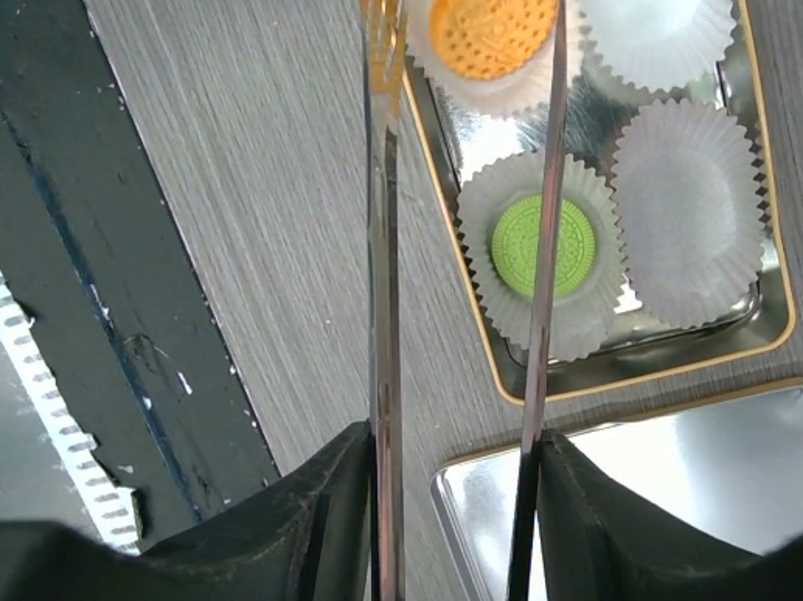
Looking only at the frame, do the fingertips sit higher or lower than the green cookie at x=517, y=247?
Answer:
lower
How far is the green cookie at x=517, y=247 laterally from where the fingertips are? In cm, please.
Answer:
right by 2.3
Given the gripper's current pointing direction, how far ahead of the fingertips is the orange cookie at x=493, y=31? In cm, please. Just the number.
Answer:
16.7
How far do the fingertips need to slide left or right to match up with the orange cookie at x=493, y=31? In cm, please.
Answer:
right by 1.2
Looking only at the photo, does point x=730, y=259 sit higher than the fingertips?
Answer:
yes
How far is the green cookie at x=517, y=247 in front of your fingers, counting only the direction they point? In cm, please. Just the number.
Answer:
12.5
